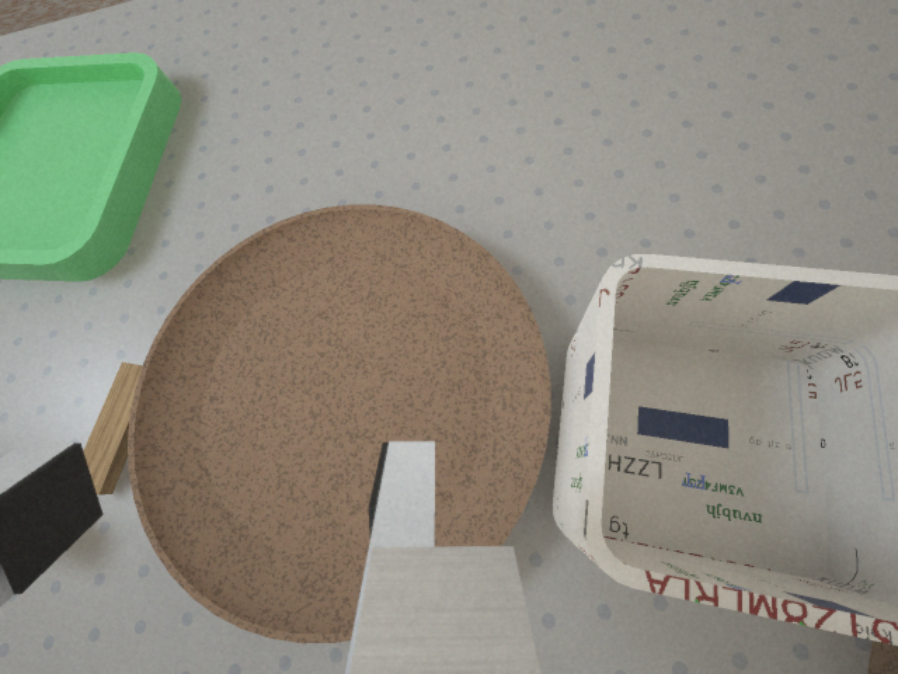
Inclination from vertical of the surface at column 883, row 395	0 degrees
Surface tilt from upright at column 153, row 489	51 degrees
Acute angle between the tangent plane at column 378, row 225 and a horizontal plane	34 degrees
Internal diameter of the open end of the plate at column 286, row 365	19cm
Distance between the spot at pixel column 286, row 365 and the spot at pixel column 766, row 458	22cm
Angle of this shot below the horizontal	70 degrees
